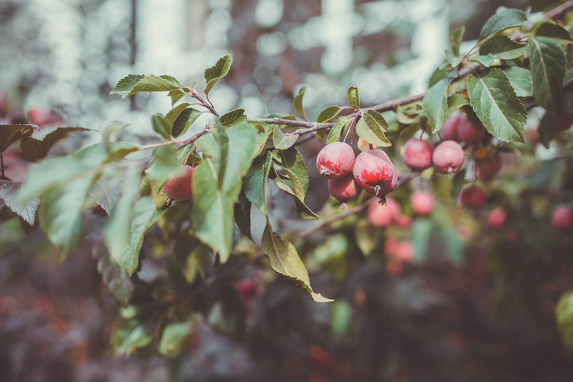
The dark green leaf at pixel (288, 262): less than 4 in from camera?
Answer:
no
the depth at the fruit with waxy bloom at pixel (335, 160)? I need it in inches. Leave out the unit.
Answer:
8.9
Looking at this photo, what's the depth of the ripe red fruit at pixel (373, 171)? I need it in inches. Leave out the unit.
Answer:
9.0
How far is the green leaf at pixel (220, 183) from me, looking through this camera? I need it in inches. Leave out the unit.
Answer:
7.0
farther from camera: the spot at (206, 229) than the spot at (548, 101)?
Answer:
no
